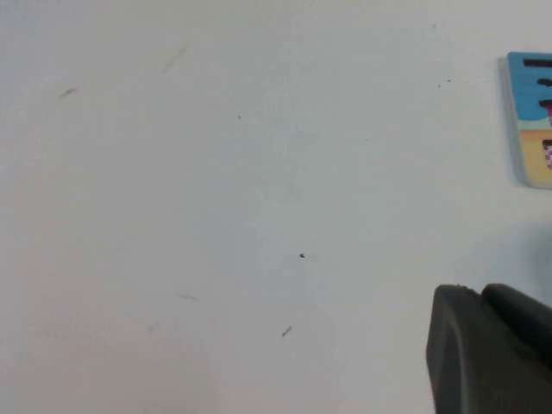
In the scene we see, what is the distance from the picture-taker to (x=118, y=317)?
253mm

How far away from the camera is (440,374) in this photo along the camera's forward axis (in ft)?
0.353

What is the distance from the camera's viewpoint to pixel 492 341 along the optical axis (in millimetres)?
86

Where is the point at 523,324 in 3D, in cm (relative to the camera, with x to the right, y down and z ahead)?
(4.5, 2.0, 9.6)

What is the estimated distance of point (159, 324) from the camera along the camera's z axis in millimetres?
250

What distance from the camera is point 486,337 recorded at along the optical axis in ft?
0.286

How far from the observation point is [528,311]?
0.098 meters

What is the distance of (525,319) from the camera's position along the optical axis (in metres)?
0.096

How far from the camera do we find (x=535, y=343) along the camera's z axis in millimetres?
93

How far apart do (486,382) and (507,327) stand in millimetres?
24

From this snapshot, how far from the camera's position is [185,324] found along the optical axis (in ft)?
0.816

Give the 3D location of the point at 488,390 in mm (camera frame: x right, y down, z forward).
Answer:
(28, 24, 70)

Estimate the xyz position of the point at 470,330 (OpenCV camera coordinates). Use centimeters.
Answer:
(3.3, 2.0, 9.0)
